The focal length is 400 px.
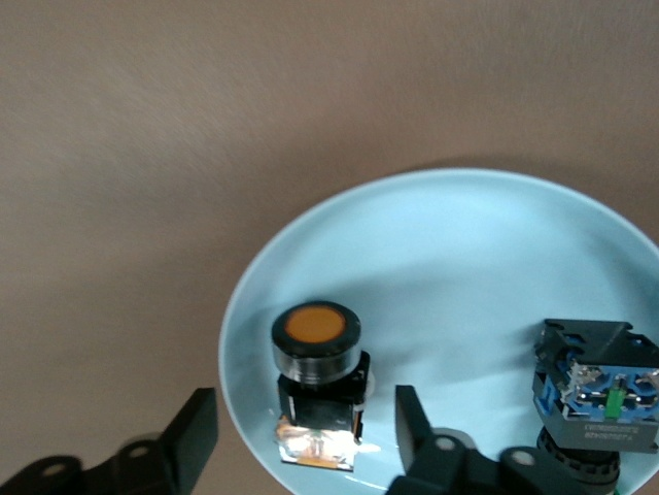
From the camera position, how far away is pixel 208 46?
0.138 m

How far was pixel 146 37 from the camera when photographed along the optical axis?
14.0 centimetres

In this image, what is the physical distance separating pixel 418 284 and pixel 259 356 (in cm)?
7.7

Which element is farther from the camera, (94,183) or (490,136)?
(94,183)

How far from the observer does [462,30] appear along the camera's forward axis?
126 millimetres

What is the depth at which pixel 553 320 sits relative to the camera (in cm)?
15.5

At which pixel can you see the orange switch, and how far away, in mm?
[316,380], 144 mm

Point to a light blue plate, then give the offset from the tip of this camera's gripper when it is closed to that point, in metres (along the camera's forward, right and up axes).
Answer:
(463, 267), offset (-0.011, 0.061, 0.056)

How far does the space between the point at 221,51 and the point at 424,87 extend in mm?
71

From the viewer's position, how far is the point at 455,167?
5.64 inches

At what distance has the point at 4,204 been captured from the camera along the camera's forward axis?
175 mm

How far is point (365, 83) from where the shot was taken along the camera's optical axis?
0.136 metres

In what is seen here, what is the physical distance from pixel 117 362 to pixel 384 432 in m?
0.138

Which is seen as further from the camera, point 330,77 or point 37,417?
point 37,417

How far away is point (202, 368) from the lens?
0.195 m

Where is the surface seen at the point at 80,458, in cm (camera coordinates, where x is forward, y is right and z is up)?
(23.4, -14.9, -12.2)

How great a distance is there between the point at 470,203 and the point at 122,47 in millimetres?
137

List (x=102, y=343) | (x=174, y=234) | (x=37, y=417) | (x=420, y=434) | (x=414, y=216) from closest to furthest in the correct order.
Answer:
(x=420, y=434)
(x=414, y=216)
(x=174, y=234)
(x=102, y=343)
(x=37, y=417)

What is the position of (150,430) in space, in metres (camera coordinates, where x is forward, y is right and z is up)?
(0.217, -0.100, -0.098)
